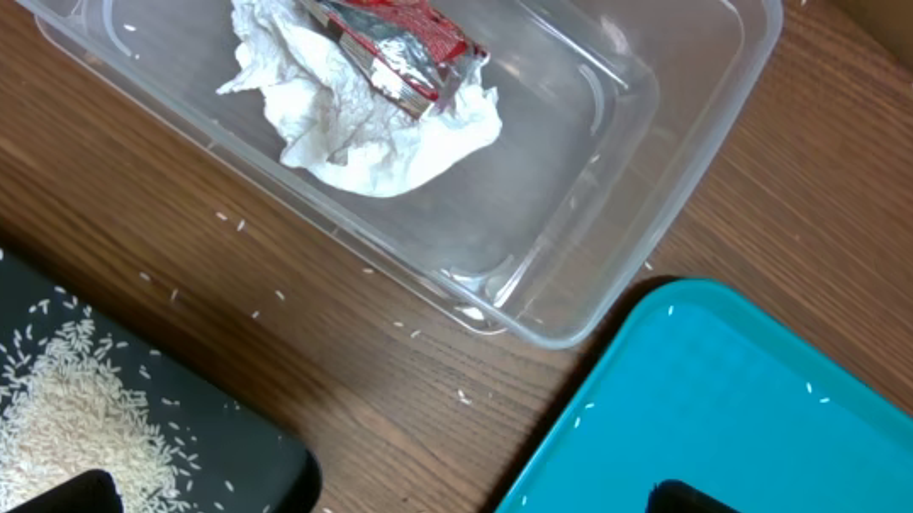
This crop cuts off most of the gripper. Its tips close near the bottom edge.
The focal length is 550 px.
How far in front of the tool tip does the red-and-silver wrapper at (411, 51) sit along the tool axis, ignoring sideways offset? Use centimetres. 22.3 centimetres.
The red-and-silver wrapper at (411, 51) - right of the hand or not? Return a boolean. True
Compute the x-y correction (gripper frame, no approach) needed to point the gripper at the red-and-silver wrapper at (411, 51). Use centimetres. 1.3 centimetres right, 6.6 centimetres up.
